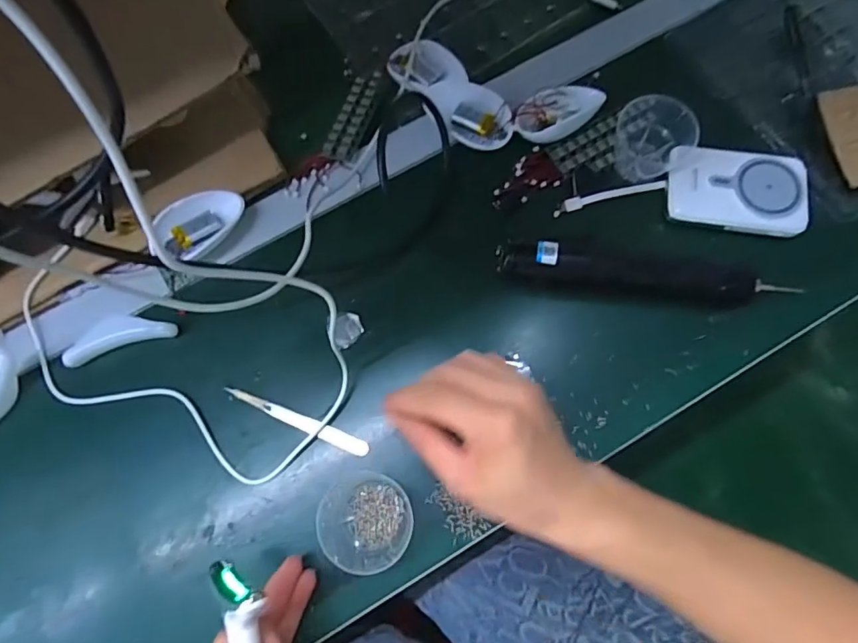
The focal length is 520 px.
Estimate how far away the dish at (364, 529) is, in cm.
39.4
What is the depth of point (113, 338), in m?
0.423
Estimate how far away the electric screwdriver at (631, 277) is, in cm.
42.3
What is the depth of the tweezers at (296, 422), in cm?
41.8
